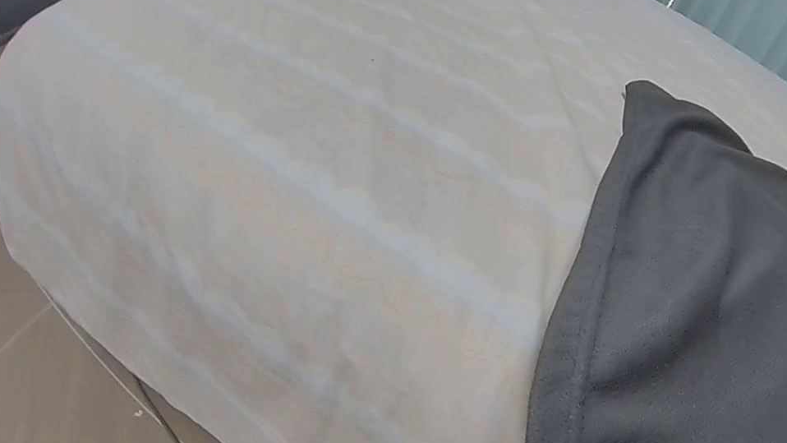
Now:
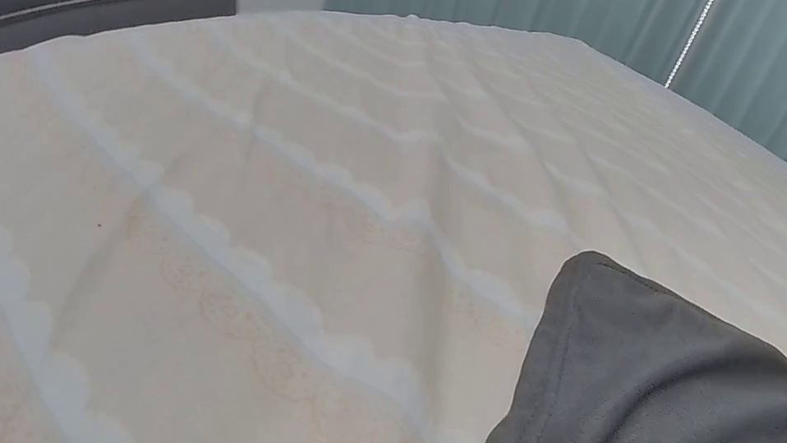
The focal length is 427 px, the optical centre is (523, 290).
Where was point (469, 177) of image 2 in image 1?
[556, 57]
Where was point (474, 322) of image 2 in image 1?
[585, 119]
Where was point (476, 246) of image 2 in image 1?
[574, 90]
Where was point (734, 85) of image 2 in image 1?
[731, 5]
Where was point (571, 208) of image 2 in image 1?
[618, 79]
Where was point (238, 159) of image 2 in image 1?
[425, 37]
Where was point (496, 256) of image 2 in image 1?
[586, 95]
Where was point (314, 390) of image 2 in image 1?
[529, 130]
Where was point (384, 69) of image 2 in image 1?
out of view
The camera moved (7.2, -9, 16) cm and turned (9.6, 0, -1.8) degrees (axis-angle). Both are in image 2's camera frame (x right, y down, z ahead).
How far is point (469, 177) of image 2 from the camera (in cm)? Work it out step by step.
Same point in image 1: (556, 57)
Lens distortion: too large to triangulate
Depth ≈ 26.0 cm
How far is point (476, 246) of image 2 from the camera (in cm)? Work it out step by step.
Same point in image 1: (574, 90)
Lens distortion: too large to triangulate
Depth ≈ 21.1 cm
